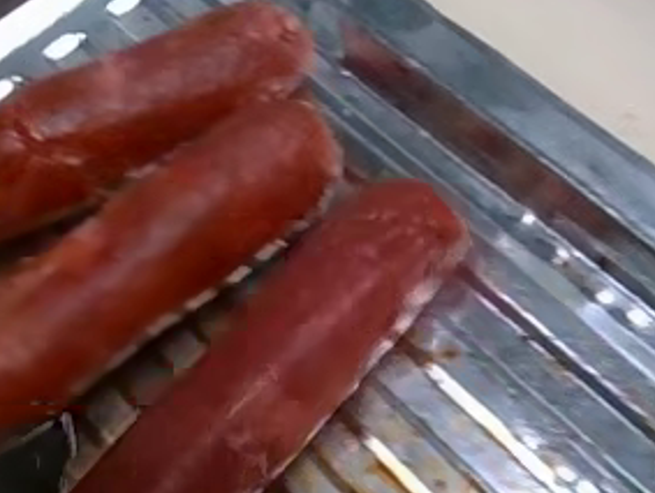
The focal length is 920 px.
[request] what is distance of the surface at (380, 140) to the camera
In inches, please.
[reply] 5.2
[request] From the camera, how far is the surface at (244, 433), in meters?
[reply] 0.100
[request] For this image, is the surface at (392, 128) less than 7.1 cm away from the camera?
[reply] no
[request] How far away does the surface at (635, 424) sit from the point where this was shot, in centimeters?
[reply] 10.6
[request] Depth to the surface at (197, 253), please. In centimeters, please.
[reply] 11.4
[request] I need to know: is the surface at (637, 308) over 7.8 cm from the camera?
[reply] yes
